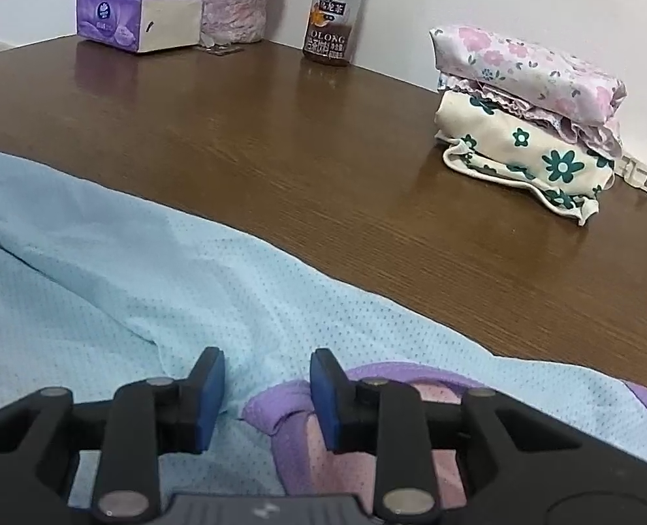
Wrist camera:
**Question:** I wonder if point x=53, y=25 is further away from the camera than point x=249, y=255.
a: Yes
b: No
**Answer:** a

**Question:** What's the depth to point x=20, y=59?
a: 43.2 centimeters
b: 90.5 centimeters
**Answer:** a

**Question:** which of point x=491, y=216 and point x=390, y=10 does the camera see from farther away
a: point x=491, y=216
b: point x=390, y=10
**Answer:** b

**Question:** which is nearer, point x=367, y=132 or point x=99, y=150
a: point x=367, y=132
b: point x=99, y=150
**Answer:** b

**Question:** Measure point x=99, y=150 to point x=367, y=132, straight line.
a: 5.0 centimeters
b: 22.3 centimeters
c: 47.0 centimeters
d: 10.5 centimeters
**Answer:** b

**Question:** Give an estimate of the distance between point x=390, y=10 and point x=20, y=59.
a: 66.8 centimeters
b: 46.2 centimeters
**Answer:** b

**Question:** Give an estimate of the distance between point x=491, y=216 and point x=249, y=255.
a: 19.4 centimeters
b: 12.1 centimeters
c: 7.5 centimeters
d: 4.7 centimeters
**Answer:** a

